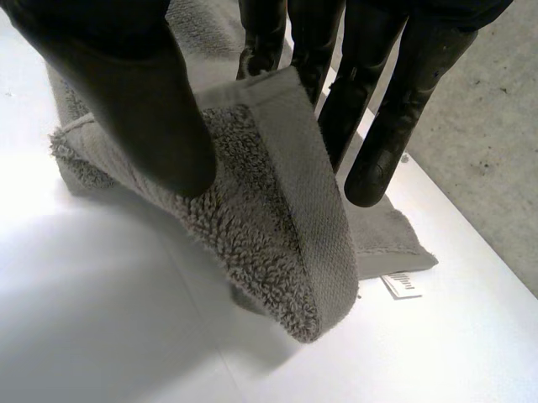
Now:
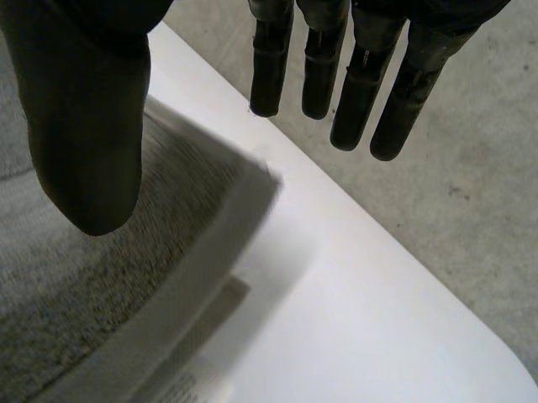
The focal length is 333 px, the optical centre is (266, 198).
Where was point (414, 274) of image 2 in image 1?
out of view
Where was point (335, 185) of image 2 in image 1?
[477, 233]
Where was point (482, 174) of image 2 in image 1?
out of view
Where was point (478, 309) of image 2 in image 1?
out of view
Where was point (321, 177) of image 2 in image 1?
[465, 224]
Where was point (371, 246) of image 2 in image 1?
[513, 298]
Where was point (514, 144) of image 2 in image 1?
out of view
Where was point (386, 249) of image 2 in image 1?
[526, 304]
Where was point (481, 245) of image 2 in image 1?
out of view
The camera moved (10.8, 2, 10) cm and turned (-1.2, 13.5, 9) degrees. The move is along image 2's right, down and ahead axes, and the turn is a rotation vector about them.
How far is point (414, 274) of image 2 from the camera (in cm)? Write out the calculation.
Match in image 1: out of view, so can't triangulate
Depth by eye ≈ 44.4 cm
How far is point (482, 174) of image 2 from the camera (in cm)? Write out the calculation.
Match in image 1: out of view, so can't triangulate
Depth by eye ≈ 42.9 cm
